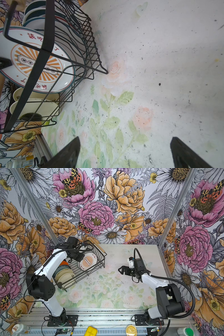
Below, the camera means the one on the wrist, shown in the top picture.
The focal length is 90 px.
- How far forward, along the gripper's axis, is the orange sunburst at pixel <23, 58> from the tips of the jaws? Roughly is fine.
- 0.20m forward.
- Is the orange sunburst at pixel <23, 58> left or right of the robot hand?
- left
